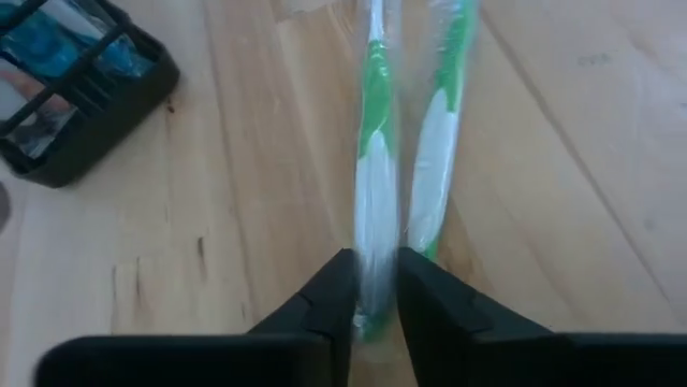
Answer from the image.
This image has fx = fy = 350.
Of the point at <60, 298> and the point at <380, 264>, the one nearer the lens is the point at <380, 264>.
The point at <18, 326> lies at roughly 13.2 cm from the camera.
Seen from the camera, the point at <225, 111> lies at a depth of 15.5 cm.
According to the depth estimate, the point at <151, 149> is 15.4 cm from the camera.
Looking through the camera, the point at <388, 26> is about 15.4 cm away.
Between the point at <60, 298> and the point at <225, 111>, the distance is 9.9 cm.
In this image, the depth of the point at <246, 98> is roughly 15.6 cm.
